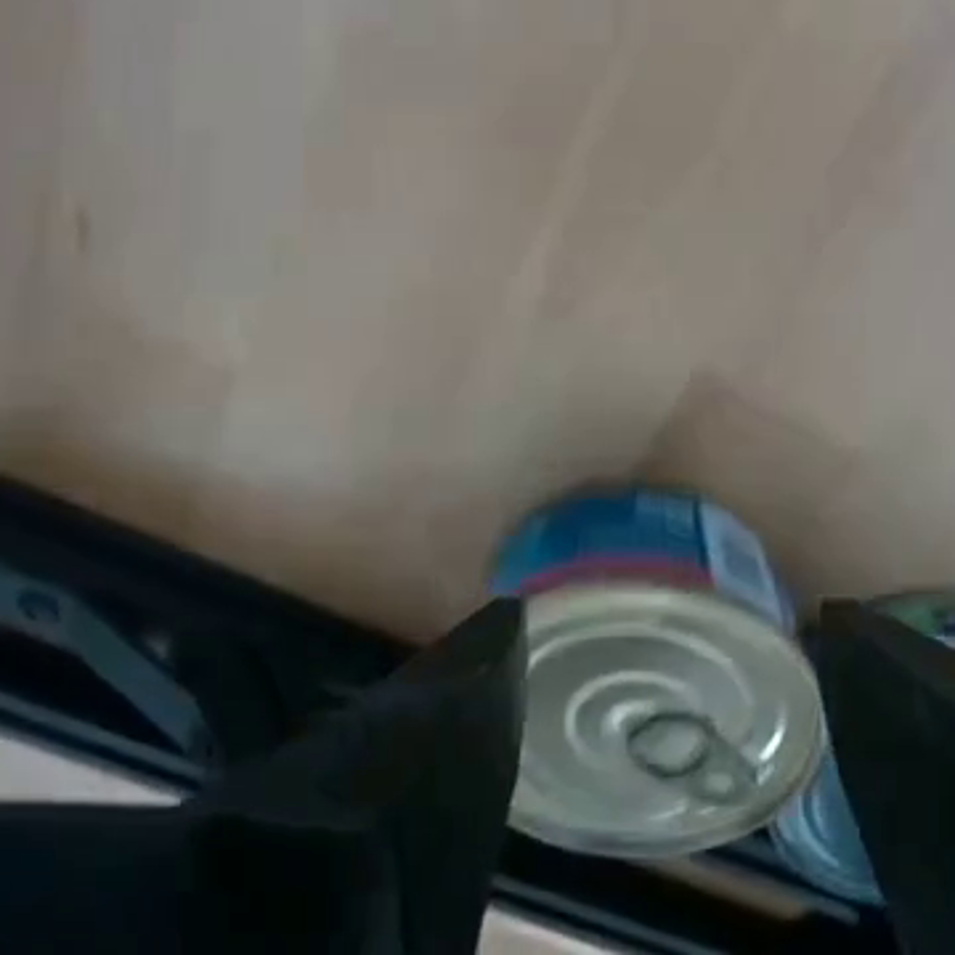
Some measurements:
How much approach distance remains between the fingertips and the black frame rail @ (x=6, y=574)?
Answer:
Around 10.0 cm.
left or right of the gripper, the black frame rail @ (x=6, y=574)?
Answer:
Left.
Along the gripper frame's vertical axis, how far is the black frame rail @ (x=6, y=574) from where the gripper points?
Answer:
Down: 4.0 cm.
